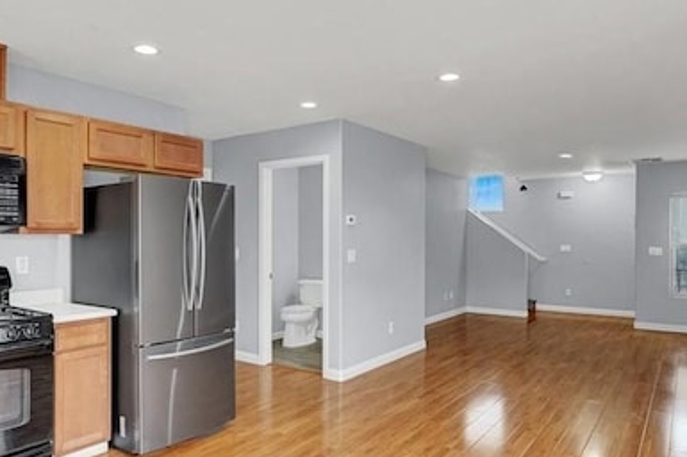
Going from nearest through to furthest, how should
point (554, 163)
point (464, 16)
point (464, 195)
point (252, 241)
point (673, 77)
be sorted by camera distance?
point (464, 16)
point (673, 77)
point (252, 241)
point (554, 163)
point (464, 195)

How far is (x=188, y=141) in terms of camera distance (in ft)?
13.4

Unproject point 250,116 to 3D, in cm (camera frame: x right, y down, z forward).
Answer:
(-88, -105, 497)

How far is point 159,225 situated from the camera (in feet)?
11.2

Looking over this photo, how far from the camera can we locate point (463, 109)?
15.7ft

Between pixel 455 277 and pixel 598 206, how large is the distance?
2.78m

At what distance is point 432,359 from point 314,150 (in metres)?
2.69

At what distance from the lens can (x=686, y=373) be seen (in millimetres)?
5541

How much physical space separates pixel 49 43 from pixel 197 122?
2.03m

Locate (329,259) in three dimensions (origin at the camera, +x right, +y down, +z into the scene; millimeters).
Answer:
(-144, 305, 5139)

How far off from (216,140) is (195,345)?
3.07 m

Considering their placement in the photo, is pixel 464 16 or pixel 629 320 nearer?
pixel 464 16

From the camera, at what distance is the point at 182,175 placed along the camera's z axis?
13.4 ft

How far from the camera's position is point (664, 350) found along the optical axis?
665 centimetres

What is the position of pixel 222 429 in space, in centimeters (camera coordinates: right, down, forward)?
(-88, 145, 378)

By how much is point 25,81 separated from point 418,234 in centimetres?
440

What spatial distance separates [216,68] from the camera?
11.6ft

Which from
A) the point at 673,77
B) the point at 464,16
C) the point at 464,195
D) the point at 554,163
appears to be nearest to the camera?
the point at 464,16

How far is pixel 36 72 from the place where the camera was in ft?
11.7

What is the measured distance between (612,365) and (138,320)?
5.03 meters

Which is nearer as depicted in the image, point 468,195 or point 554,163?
point 554,163

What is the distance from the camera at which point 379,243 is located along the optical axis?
5.69 m

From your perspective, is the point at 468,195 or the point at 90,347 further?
the point at 468,195
